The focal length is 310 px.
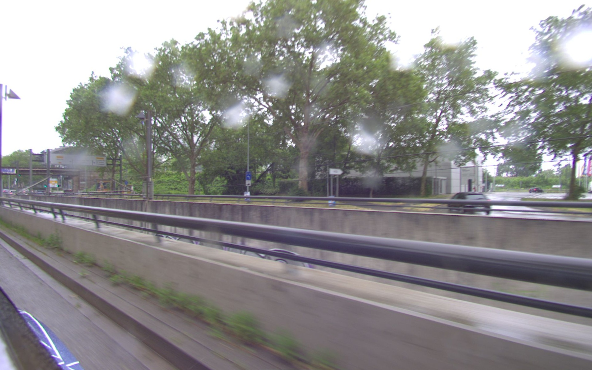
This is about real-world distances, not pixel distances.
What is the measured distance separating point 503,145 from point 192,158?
37979mm

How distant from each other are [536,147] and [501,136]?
8.07 m

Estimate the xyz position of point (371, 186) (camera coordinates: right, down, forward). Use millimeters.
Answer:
(11610, 381, 44620)

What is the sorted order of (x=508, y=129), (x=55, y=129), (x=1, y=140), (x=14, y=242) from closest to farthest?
(x=14, y=242) → (x=1, y=140) → (x=508, y=129) → (x=55, y=129)

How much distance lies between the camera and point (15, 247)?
763cm

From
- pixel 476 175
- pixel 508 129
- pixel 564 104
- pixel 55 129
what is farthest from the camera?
pixel 55 129

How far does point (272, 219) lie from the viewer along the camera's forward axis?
43.7 feet

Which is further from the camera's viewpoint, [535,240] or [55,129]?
[55,129]

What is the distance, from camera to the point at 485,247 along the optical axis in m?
8.19

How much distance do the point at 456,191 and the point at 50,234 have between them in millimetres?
49991

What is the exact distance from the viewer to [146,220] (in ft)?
70.4

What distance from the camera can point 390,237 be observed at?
9.91 metres

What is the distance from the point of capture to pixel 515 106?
30.0m

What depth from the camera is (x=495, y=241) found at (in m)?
8.04

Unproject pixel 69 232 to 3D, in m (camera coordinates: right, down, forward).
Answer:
(-4.53, 0.96, 6.28)

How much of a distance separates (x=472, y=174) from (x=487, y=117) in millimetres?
10876

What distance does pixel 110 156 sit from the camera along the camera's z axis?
61.8 meters

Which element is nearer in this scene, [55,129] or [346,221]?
[346,221]

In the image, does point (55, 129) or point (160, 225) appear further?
point (55, 129)

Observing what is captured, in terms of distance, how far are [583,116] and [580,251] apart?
2541 cm

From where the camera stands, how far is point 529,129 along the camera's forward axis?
31.2m

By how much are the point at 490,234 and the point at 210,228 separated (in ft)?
41.7

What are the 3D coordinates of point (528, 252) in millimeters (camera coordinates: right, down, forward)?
(5869, 1651, 7597)
